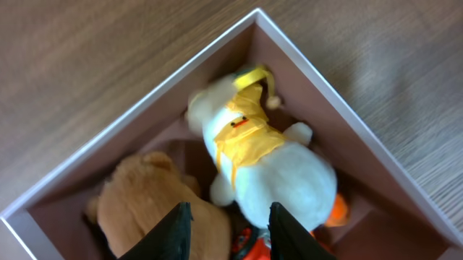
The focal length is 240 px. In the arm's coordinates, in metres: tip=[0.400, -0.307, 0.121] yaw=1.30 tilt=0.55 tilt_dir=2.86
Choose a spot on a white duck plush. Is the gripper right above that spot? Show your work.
White duck plush: pixel (272, 170)
Where the gripper would land: (229, 186)
Offset right in the picture ≈ 0.030 m
Offset up in the picture ≈ 0.012 m
Picture right, in the arm's axes = (cos(yaw), sin(yaw)) = (cos(1.30), sin(1.30)) = (0.267, 0.964)
Picture up, in the arm's axes = (-sin(yaw), cos(yaw)) = (-0.964, 0.267)
Move = offset right × picture right + offset up × picture up = 0.030 × (0.267, 0.964) + 0.012 × (-0.964, 0.267) = (-0.004, 0.032) m
Goal = tip + move = (0.400, -0.307) + (-0.004, 0.032) = (0.396, -0.275) m
Distance to move = √((-0.004)² + 0.032²) = 0.032 m
Lined up (within 0.02 m)? 0.032 ≥ 0.02, so no
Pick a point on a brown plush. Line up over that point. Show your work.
Brown plush: pixel (147, 188)
Where the gripper would land: (229, 186)
Offset right in the picture ≈ -0.054 m
Offset up in the picture ≈ 0.002 m
Picture right, in the arm's axes = (cos(yaw), sin(yaw)) = (cos(1.30), sin(1.30)) = (0.267, 0.964)
Picture up, in the arm's axes = (-sin(yaw), cos(yaw)) = (-0.964, 0.267)
Move = offset right × picture right + offset up × picture up = -0.054 × (0.267, 0.964) + 0.002 × (-0.964, 0.267) = (-0.016, -0.052) m
Goal = tip + move = (0.400, -0.307) + (-0.016, -0.052) = (0.384, -0.359) m
Distance to move = √((-0.016)² + (-0.052)²) = 0.054 m
Lined up to begin with (within 0.02 m)? 0.054 ≥ 0.02, so no
